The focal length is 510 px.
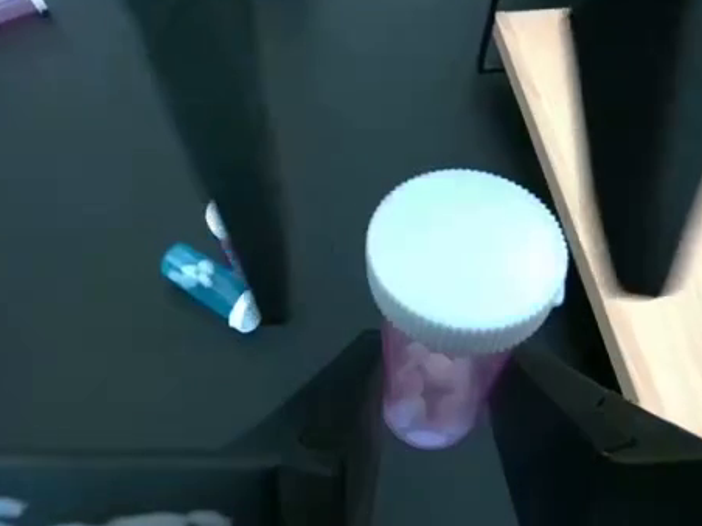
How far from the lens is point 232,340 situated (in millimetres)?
282

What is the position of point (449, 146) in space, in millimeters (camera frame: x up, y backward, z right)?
(81, -346, 69)

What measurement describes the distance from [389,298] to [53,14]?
479mm

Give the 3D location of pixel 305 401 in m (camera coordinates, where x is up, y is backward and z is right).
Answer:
(-0.019, -0.071, -0.006)

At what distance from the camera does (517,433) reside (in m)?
0.082

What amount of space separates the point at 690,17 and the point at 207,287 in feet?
0.840

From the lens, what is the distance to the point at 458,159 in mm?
340

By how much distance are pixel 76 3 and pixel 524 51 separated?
36.3cm

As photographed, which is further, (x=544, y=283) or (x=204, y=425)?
(x=204, y=425)

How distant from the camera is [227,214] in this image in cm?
6.9

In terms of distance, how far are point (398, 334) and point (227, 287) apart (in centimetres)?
21.7

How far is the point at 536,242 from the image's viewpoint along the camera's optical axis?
0.066 meters

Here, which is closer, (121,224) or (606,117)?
(606,117)

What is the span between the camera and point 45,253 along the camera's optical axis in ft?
1.023

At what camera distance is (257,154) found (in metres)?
0.066

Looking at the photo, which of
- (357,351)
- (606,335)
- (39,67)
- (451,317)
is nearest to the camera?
(451,317)

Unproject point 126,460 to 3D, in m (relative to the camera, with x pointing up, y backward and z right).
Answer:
(-0.014, -0.036, -0.015)

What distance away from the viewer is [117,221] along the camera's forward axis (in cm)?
32.2

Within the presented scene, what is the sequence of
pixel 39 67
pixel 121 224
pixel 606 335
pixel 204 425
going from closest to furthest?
pixel 606 335 → pixel 204 425 → pixel 121 224 → pixel 39 67

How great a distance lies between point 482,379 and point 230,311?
21.4 cm

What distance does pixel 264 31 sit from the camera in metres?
0.407

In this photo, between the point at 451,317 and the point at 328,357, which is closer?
the point at 451,317

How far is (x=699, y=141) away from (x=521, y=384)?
0.143ft
